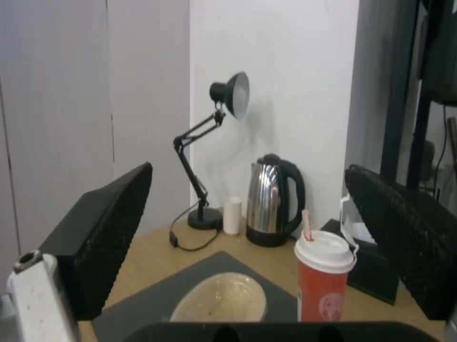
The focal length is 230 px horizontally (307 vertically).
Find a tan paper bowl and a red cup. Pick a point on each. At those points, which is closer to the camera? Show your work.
Tan paper bowl: at (226, 297), depth ≈ 49.7 cm
Red cup: at (326, 258), depth ≈ 33.9 cm
Depths: 33.9 < 49.7
Closer: red cup
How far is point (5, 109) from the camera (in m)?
0.836
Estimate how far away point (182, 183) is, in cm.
131.1
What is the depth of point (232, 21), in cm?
99.8
